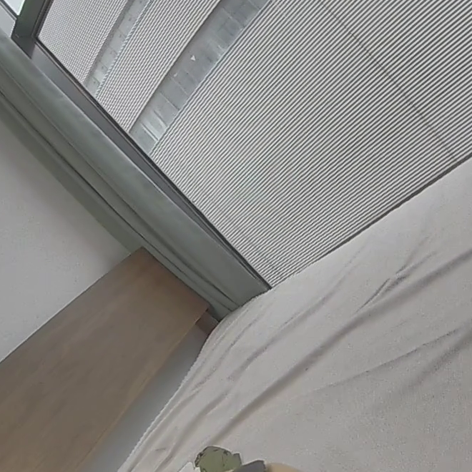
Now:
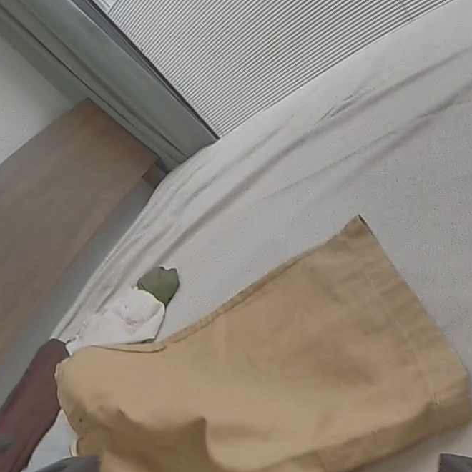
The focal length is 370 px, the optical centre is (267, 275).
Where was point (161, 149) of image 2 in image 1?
[212, 297]
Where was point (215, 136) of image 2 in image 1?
[266, 285]
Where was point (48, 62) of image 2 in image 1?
[105, 212]
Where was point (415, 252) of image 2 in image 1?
out of view
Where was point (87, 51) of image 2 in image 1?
[142, 205]
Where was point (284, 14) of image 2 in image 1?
[327, 169]
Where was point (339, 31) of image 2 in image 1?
[380, 182]
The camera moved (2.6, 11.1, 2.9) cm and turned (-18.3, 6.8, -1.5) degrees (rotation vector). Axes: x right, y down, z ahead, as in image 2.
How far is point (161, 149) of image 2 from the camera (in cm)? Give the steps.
Same point in image 1: (212, 297)
Lens distortion: too large to triangulate
Depth by eye ~ 142.6 cm
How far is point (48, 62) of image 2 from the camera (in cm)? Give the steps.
Same point in image 1: (105, 212)
Lens distortion: too large to triangulate
Depth by eye ~ 120.6 cm
